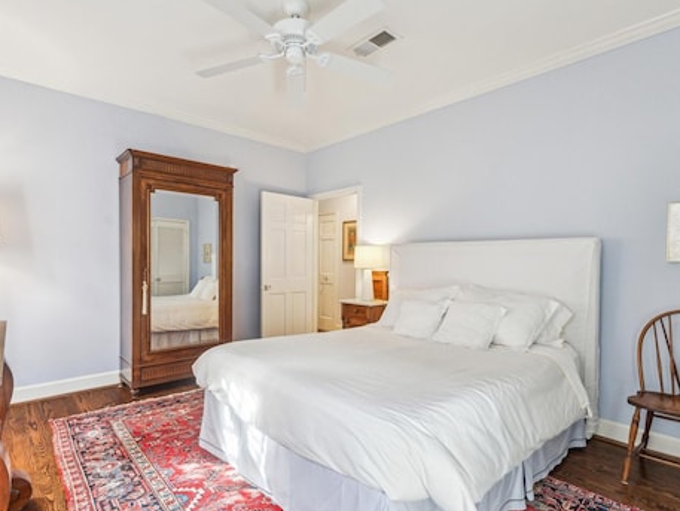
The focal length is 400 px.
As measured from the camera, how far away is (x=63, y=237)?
347cm

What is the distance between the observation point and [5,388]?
1.61 m

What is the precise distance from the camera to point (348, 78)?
354 cm

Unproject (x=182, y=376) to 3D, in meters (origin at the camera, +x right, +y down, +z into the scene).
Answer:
(-1.55, 1.18, 3.80)

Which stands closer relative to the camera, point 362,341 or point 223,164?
point 362,341

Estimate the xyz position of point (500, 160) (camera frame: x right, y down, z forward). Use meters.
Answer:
(1.35, -0.80, 3.60)

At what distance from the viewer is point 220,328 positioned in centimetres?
412

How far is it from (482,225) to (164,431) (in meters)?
3.07

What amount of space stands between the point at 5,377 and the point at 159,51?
2.48 meters

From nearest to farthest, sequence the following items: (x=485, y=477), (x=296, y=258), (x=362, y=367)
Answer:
1. (x=485, y=477)
2. (x=362, y=367)
3. (x=296, y=258)

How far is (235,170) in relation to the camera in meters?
4.17

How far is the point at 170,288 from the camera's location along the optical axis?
375 centimetres

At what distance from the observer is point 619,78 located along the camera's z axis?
300 cm

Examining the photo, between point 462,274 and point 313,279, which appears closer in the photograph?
point 462,274

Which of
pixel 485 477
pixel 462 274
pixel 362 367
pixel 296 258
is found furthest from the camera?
pixel 296 258

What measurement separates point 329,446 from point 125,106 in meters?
3.79

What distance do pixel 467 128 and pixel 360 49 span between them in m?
1.31

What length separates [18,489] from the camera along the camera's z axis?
1816 mm

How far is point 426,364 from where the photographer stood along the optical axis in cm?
231

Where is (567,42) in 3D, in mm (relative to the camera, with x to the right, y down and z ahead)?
(1588, -1496, 3052)

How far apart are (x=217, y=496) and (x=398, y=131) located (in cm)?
372

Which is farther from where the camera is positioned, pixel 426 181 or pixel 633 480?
pixel 426 181

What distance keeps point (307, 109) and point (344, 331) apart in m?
2.34
